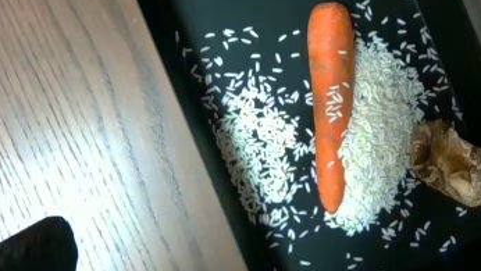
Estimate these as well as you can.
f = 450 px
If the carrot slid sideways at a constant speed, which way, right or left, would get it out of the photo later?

left

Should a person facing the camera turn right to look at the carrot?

no

